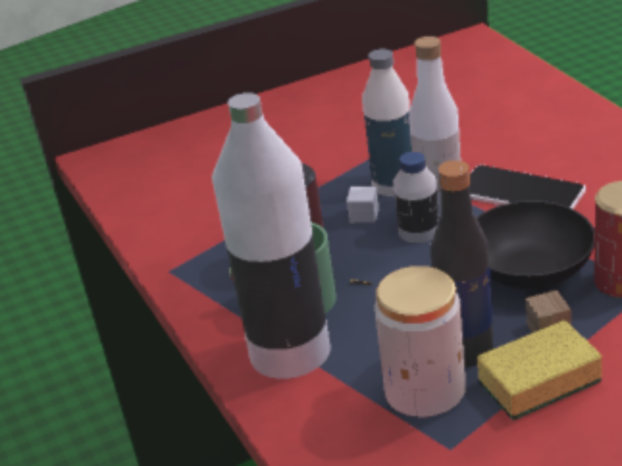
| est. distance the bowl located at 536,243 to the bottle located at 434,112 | 0.2 metres. |
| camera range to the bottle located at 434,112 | 1.4 metres. |
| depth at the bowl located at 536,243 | 1.4 metres. |
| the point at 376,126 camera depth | 1.5 metres. |
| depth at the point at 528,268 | 1.4 metres. |
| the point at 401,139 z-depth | 1.5 metres. |
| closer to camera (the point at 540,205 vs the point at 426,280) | The point at 426,280. |
